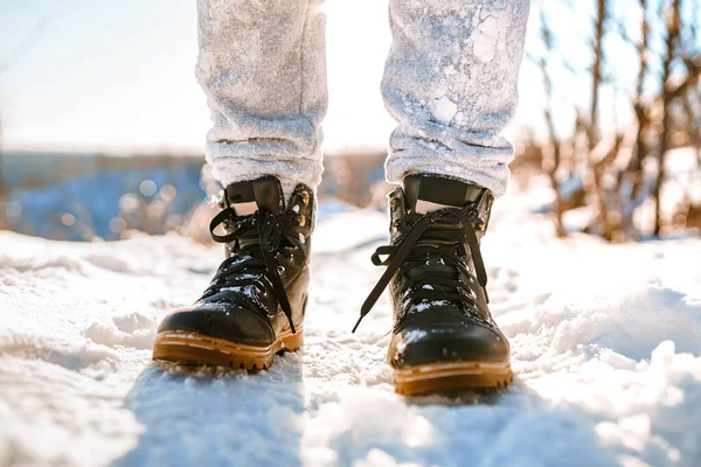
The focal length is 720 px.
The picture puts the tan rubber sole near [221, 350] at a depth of 658mm.
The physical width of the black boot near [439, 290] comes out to 116mm.
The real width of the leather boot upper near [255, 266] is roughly 113mm.
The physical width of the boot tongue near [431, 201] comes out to 70mm.
